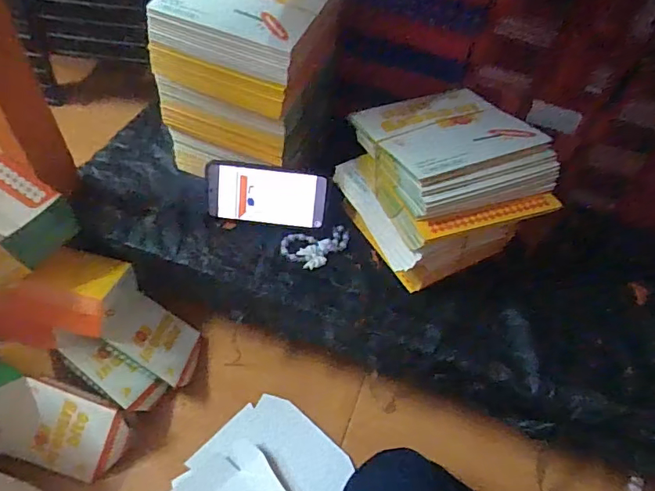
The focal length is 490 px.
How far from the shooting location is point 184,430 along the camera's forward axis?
2.039 feet

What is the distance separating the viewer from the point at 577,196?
685 millimetres

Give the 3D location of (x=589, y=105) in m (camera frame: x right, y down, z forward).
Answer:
(0.333, -0.178, 0.615)

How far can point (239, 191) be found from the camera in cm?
63.8

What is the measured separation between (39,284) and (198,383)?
0.761ft

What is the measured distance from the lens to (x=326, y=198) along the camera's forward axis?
0.64 metres

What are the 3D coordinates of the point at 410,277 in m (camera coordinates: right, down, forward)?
(0.103, 0.040, 0.600)

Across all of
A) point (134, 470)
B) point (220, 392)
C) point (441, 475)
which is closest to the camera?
point (441, 475)

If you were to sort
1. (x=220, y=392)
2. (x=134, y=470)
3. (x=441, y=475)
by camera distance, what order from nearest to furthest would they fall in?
1. (x=441, y=475)
2. (x=134, y=470)
3. (x=220, y=392)

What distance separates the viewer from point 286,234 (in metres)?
0.64

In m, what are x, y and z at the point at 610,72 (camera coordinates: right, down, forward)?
(0.336, -0.206, 0.574)

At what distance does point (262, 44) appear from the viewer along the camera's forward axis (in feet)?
1.71

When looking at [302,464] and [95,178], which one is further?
[95,178]

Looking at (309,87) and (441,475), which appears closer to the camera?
(441,475)

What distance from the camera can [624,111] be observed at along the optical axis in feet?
2.06

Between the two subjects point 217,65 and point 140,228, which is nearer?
point 217,65

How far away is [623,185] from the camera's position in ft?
2.10

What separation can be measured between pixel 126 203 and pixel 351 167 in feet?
0.99

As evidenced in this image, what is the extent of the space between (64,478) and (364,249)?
45.1cm

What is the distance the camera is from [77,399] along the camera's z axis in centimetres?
54.9

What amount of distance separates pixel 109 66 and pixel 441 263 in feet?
3.14

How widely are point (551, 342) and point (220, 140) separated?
1.752ft

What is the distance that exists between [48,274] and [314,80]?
1.340 ft
